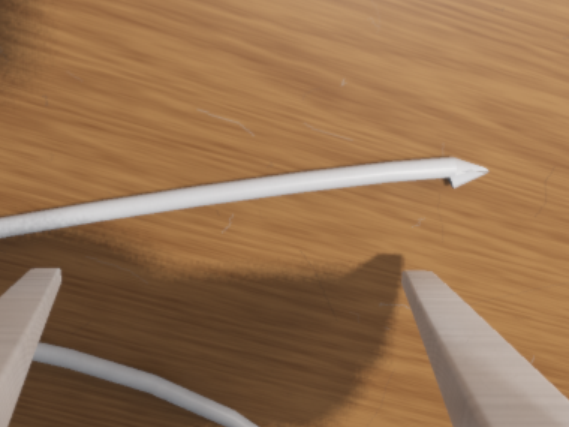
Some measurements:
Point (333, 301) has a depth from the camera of 20.2 cm.
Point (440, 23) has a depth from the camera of 17.3 cm.
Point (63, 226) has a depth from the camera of 18.3 cm.
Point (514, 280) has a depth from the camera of 20.4 cm.
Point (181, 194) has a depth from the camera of 18.1 cm.
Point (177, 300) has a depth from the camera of 19.8 cm.
